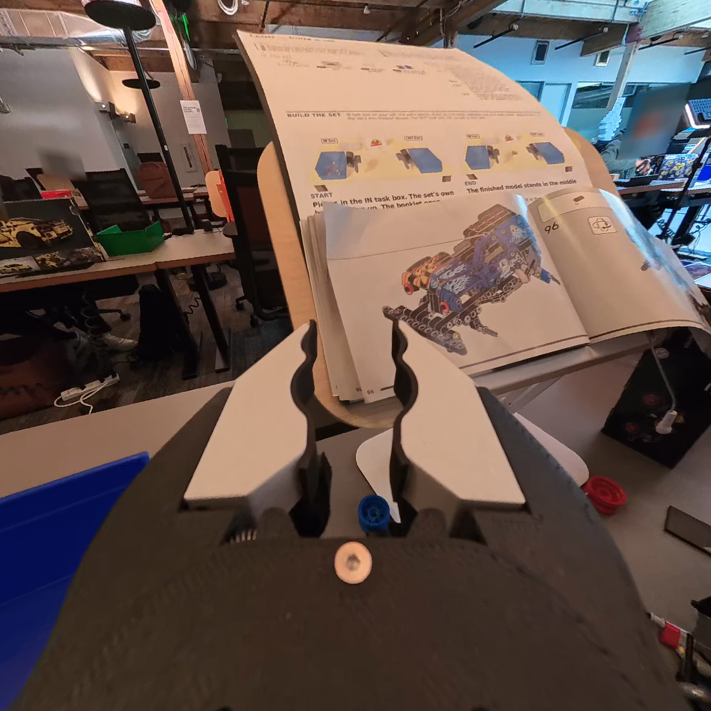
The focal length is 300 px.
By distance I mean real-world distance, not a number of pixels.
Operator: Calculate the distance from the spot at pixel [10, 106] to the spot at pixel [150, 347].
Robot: 5918mm.
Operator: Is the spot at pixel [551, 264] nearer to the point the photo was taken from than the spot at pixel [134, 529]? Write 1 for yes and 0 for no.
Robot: 0
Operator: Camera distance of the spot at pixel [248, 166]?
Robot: 982mm.
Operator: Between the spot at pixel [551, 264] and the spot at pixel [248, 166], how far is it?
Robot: 1067mm.
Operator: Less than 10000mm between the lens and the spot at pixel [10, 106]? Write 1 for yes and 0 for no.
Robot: 1
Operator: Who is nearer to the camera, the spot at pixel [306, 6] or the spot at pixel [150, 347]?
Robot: The spot at pixel [150, 347].
